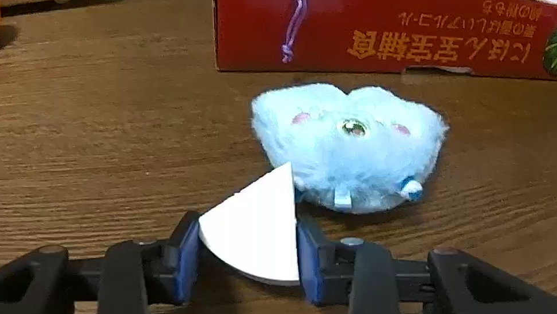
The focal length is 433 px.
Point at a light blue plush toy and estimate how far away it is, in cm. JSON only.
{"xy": [348, 147], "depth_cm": 16.8}
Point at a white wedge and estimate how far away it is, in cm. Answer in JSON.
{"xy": [259, 228], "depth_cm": 13.9}
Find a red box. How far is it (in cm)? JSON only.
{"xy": [397, 32], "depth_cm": 27.0}
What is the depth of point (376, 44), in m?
0.28
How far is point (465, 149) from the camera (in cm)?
22.9
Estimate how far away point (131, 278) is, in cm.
8.3
